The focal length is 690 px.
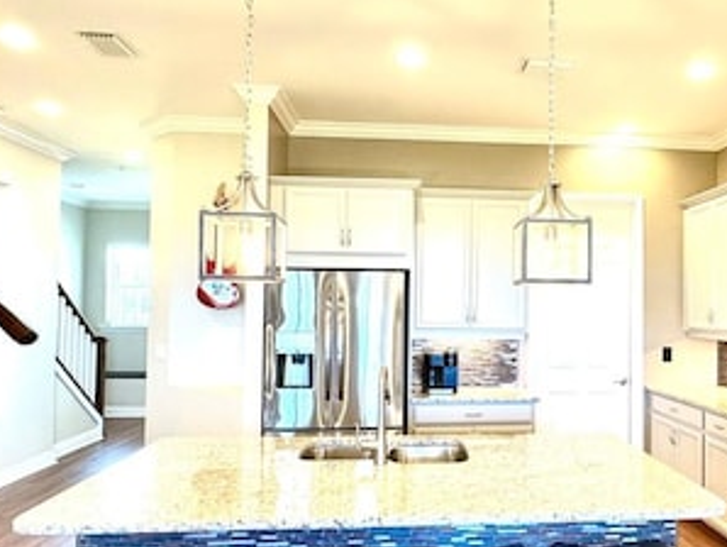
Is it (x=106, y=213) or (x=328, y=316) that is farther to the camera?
(x=106, y=213)

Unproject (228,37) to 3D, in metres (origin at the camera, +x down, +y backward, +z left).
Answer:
(-1.22, -3.77, 0.67)

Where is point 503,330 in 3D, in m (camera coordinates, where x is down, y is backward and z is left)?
(0.42, -4.96, -1.05)

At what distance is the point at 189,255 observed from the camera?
5205mm

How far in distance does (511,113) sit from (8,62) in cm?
308

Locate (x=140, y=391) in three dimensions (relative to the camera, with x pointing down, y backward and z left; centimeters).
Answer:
(157, -965, 284)

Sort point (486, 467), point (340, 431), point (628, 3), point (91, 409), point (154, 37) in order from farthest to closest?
1. point (91, 409)
2. point (340, 431)
3. point (154, 37)
4. point (628, 3)
5. point (486, 467)

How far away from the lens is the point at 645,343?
5132 millimetres

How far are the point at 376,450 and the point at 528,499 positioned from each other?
862mm

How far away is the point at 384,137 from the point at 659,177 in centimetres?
223

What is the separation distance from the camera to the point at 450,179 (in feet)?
17.4

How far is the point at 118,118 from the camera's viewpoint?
541cm

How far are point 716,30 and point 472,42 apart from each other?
1.23 metres

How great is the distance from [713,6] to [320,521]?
9.12 ft

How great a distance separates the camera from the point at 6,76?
4.63m

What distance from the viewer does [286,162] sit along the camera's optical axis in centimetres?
531

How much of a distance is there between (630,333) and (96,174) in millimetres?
5580

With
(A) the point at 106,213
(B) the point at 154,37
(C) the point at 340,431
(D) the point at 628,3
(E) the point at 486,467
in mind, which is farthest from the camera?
(A) the point at 106,213

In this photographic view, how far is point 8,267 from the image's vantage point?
6194mm

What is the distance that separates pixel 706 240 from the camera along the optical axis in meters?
4.76

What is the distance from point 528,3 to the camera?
3094 millimetres

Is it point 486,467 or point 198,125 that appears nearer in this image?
point 486,467
